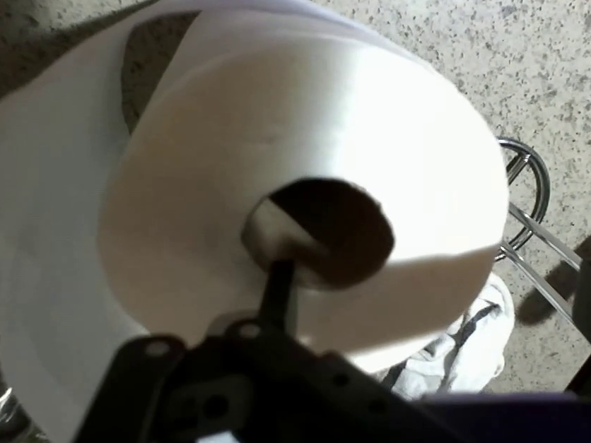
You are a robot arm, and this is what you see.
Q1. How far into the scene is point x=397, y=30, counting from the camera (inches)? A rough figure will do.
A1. ~16 inches

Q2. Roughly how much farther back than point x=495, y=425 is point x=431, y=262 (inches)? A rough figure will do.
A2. ~3 inches

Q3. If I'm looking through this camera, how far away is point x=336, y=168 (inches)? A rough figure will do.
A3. ~6 inches

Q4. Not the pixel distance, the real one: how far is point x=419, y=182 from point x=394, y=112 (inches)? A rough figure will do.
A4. ~1 inch

